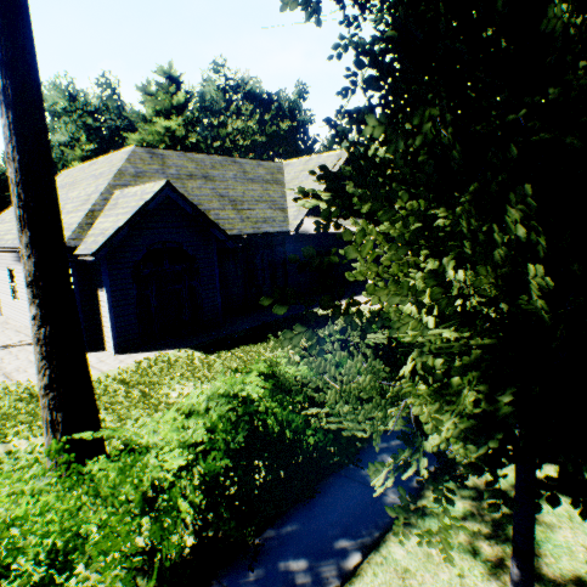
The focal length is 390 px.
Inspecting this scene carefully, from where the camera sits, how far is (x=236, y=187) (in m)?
19.9

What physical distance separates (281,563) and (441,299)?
3904 mm

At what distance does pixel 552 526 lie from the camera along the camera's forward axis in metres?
4.58

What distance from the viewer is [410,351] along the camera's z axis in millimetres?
7314

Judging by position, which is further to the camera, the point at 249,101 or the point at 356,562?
the point at 249,101

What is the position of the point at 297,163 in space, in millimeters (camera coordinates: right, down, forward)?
(265, -8290, 24435)

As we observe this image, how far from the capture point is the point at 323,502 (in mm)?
5278

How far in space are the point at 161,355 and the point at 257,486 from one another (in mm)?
8364

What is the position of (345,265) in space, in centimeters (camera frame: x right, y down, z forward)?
(316, -172, 2315)

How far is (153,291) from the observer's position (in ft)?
43.4

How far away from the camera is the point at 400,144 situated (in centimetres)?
219

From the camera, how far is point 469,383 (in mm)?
2267

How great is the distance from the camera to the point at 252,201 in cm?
1963

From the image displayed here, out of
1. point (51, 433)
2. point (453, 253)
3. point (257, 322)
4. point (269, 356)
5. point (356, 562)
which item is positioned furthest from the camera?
point (257, 322)

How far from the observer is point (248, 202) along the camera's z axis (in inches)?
762

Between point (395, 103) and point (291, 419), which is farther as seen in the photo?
point (291, 419)

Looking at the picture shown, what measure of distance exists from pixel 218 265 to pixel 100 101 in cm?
5833

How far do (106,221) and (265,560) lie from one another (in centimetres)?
1145

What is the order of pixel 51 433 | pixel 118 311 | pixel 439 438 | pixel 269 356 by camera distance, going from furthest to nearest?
pixel 118 311 → pixel 269 356 → pixel 51 433 → pixel 439 438

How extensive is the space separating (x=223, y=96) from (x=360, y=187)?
272 feet

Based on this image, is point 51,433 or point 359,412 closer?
point 359,412

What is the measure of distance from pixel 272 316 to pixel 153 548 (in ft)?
39.9

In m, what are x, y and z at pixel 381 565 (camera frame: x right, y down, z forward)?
(0.95, 2.94, 4.26)
